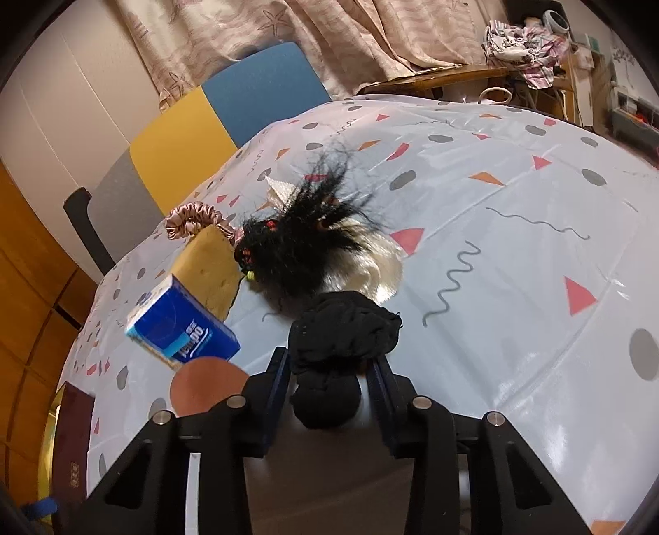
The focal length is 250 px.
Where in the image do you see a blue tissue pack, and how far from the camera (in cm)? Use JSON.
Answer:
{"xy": [181, 329], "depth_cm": 14.7}

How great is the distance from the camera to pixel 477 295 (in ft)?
0.413

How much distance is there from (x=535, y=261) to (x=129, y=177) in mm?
1162

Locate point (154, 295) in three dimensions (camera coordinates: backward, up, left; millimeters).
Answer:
(-138, -6, 113)

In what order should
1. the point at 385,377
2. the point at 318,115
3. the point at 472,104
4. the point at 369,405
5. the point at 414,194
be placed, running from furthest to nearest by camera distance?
the point at 318,115, the point at 472,104, the point at 414,194, the point at 369,405, the point at 385,377

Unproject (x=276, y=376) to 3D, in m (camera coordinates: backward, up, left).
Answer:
(-0.095, -0.036, 0.020)

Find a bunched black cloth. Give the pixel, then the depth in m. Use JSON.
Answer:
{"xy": [341, 341], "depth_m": 0.102}

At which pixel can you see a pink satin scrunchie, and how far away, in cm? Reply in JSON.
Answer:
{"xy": [191, 218], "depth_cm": 21.6}

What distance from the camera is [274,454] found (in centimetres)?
11.4

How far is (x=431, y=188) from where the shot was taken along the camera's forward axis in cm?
20.0

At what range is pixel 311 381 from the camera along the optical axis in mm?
102

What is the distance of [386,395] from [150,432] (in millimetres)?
82

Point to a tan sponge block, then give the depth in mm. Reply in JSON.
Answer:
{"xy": [211, 271], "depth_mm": 211}

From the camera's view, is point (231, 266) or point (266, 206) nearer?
point (231, 266)

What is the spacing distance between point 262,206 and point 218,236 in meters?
0.130

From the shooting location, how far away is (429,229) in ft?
0.565

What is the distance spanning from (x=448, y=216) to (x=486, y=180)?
0.214 feet

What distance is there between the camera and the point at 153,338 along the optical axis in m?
0.139

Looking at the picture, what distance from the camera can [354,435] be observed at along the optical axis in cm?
10.7

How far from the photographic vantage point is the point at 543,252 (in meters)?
0.118

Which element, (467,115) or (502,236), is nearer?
(502,236)
